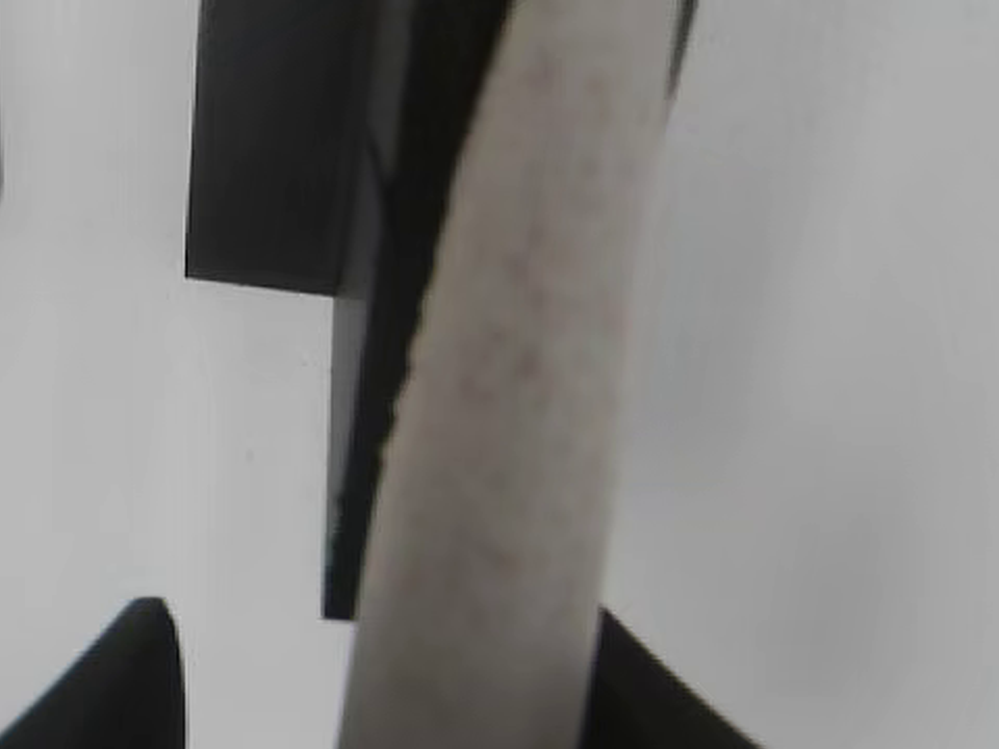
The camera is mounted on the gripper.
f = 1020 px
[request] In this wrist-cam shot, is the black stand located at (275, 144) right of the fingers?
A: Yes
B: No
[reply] B
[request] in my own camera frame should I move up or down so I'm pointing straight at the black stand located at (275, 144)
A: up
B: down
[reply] A
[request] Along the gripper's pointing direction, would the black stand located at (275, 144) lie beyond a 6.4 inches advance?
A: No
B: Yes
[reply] A
